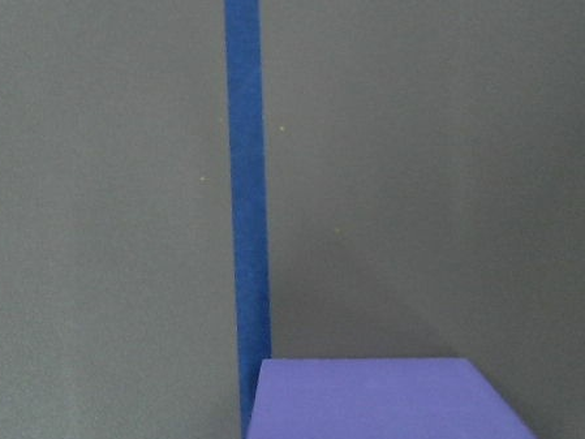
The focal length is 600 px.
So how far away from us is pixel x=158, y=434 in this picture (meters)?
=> Pixel x=158, y=434 sits about 0.187 meters away.
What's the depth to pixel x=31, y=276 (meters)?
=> The depth is 0.182 meters.
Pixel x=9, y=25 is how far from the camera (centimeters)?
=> About 17.5 centimeters from the camera.
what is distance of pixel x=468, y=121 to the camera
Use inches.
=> Pixel x=468, y=121 sits about 7.1 inches away.
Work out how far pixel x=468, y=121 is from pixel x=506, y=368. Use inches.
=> ~3.0 inches
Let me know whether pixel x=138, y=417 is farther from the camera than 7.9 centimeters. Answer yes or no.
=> Yes.
